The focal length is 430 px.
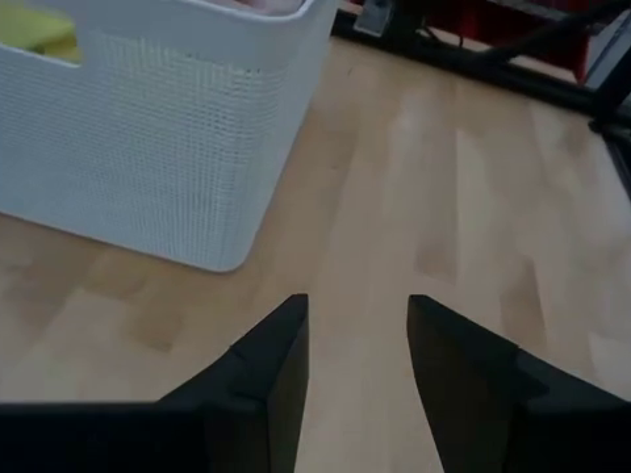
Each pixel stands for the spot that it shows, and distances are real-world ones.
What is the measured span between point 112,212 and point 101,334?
86mm

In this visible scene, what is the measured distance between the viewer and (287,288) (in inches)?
13.92

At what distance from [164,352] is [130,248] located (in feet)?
0.29

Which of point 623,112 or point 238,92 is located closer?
point 238,92

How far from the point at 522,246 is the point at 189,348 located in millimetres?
352

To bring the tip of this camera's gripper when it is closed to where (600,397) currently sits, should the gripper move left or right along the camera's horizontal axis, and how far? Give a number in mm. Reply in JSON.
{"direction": "right", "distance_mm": 29}

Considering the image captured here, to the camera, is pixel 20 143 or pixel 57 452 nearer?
pixel 57 452

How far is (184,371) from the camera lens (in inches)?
11.43

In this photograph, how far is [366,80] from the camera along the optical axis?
0.63m

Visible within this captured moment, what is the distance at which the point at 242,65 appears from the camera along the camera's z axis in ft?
0.66

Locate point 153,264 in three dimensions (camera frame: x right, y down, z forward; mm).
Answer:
(-130, 23, 342)

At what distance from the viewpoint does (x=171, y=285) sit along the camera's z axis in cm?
33.4

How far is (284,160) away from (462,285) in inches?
8.58

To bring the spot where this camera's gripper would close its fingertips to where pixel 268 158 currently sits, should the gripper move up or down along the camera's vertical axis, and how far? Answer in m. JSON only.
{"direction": "up", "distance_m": 0.070}

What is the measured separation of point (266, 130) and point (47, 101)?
0.12 metres

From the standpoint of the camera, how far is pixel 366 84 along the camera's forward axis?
0.62 meters

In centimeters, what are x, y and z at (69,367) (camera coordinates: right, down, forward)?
(-16.1, 8.5, 27.7)

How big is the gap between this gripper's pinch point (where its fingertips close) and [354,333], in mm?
237

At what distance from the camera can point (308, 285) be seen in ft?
1.18

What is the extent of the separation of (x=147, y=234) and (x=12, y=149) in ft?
0.33

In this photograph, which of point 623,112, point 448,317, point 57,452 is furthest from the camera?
point 623,112

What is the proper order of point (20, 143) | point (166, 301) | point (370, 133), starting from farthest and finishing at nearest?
point (370, 133) → point (166, 301) → point (20, 143)

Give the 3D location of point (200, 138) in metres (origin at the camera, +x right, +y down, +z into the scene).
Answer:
(-0.064, -0.055, 0.239)

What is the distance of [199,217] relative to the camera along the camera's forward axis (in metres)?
0.29

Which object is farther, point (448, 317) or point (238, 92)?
point (238, 92)

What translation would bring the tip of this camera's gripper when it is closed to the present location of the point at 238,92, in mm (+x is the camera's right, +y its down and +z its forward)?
(-50, -92, 104)

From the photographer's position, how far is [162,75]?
0.21 metres
